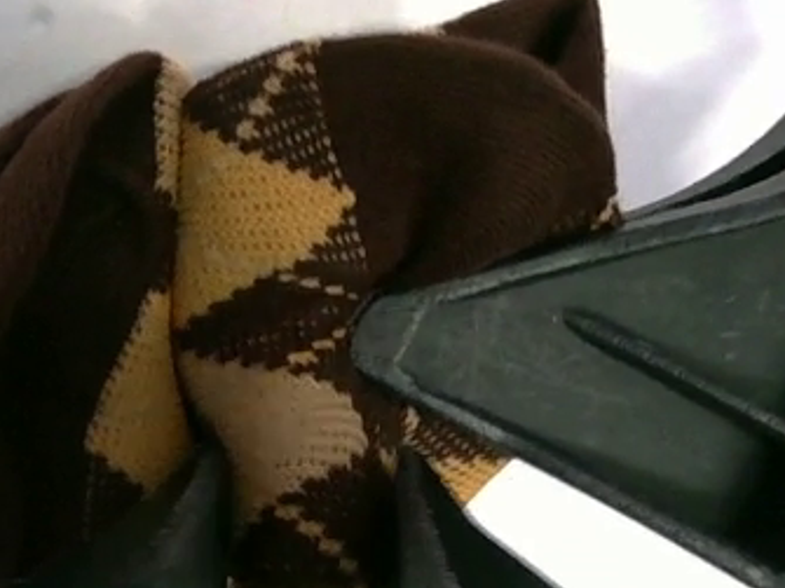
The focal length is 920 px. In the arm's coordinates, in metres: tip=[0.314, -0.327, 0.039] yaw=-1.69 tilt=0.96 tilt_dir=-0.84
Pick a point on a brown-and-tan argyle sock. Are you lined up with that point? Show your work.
Brown-and-tan argyle sock: at (139, 275)
Going straight down, the gripper lands at: (219, 429)
Gap right in the picture ≈ -0.027 m
Gap up in the picture ≈ 0.032 m
Picture right, in the arm's axes = (cos(yaw), sin(yaw)) = (cos(-1.69), sin(-1.69)) = (-0.119, -0.993)
Picture up, in the arm's axes = (-sin(yaw), cos(yaw)) = (0.993, -0.119)
Move = gap right * picture right + gap up * picture up = -0.027 * (-0.119, -0.993) + 0.032 * (0.993, -0.119) = (0.035, 0.023) m
New position = tip + move = (0.314, -0.327) + (0.035, 0.023) = (0.349, -0.304) m
Length of the move = sqrt(0.035^2 + 0.023^2) = 0.042 m
Lined up (within 0.02 m)? 0.042 >= 0.02, so no
